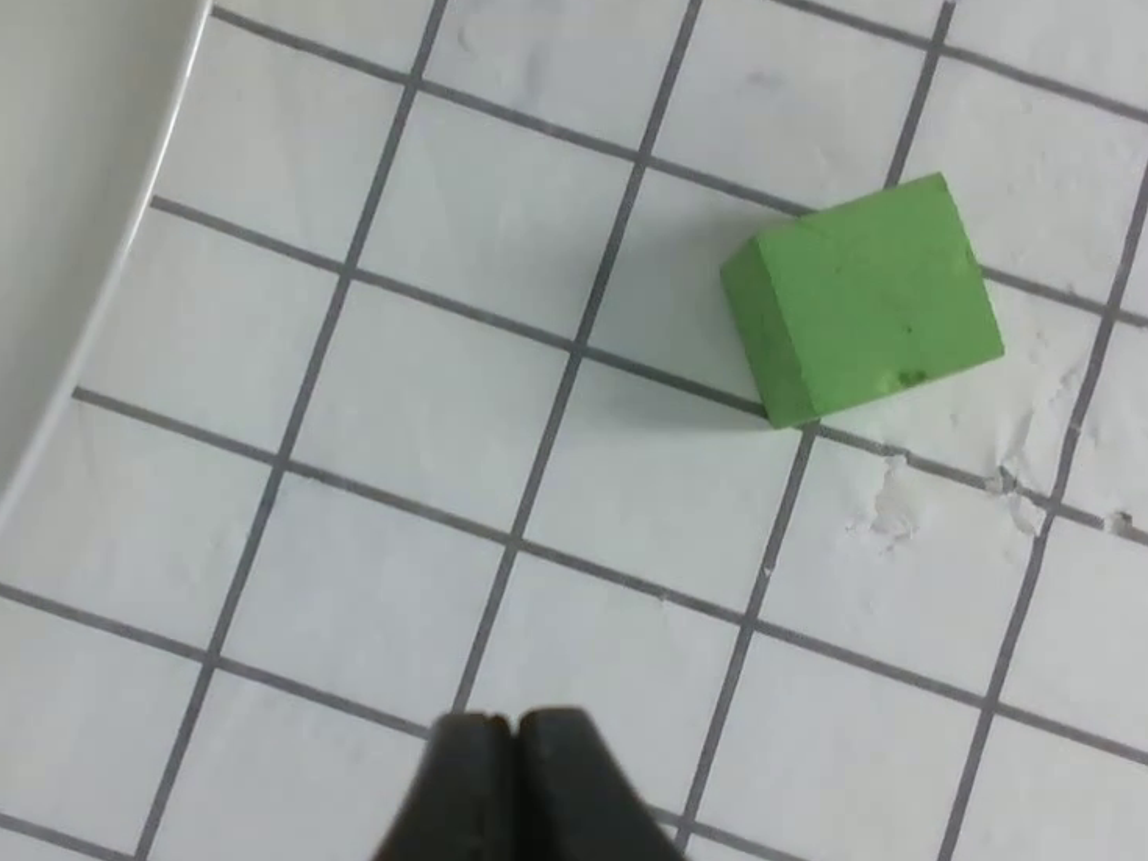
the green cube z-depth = 10 in.
